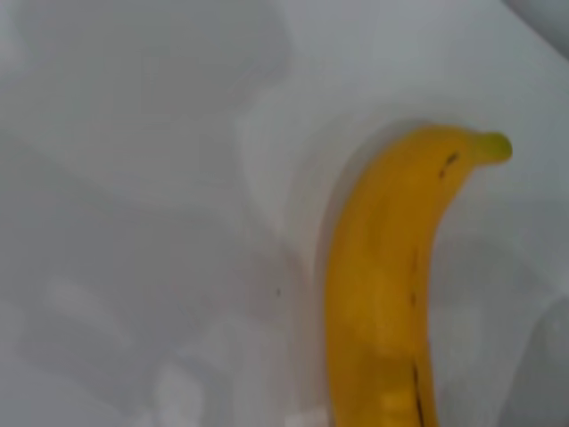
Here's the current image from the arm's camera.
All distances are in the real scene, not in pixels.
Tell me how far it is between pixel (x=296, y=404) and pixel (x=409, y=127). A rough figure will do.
Roughly 133 mm.
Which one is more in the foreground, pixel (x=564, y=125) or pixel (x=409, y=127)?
Pixel (x=409, y=127).
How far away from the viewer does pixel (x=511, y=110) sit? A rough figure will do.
281 mm from the camera.
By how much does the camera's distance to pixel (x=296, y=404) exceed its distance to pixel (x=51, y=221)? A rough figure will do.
The gap is 32 mm.
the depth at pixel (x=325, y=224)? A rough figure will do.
Looks like 231 mm.
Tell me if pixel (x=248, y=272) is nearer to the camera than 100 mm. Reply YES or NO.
NO.
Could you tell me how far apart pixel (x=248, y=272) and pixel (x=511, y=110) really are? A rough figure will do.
Approximately 165 mm.
